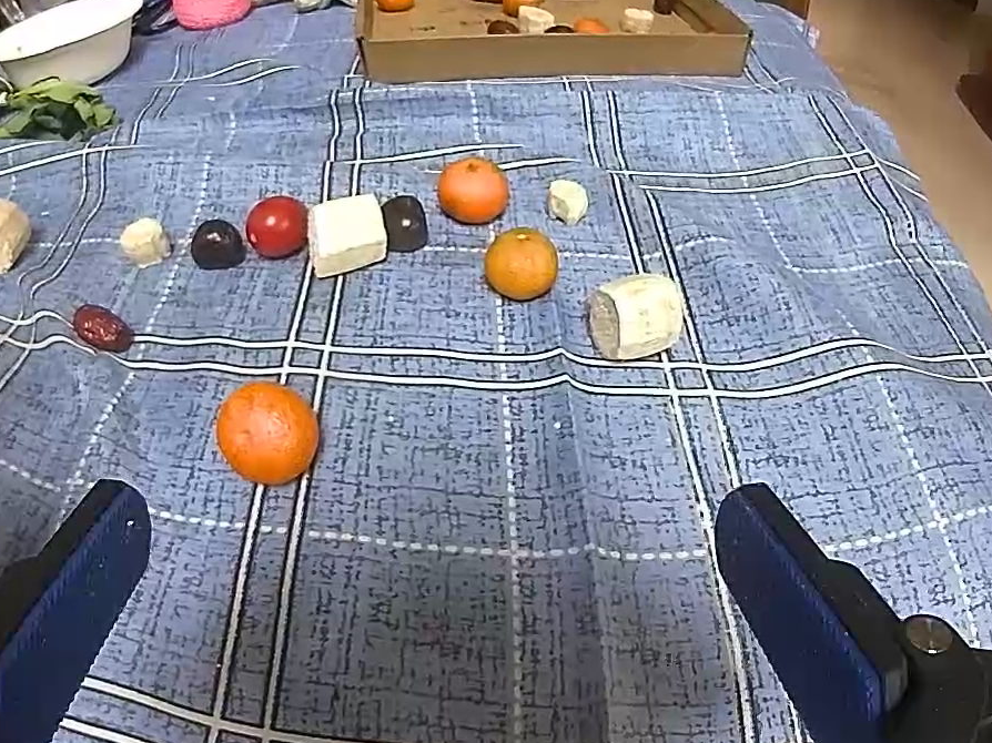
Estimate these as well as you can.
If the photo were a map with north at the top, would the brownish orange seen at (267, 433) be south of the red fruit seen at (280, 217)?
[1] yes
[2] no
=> [1] yes
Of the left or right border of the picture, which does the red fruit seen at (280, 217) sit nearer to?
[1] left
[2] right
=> [1] left
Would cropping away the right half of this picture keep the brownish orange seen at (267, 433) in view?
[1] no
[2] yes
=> [2] yes
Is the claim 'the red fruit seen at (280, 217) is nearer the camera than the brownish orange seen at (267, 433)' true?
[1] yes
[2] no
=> [2] no
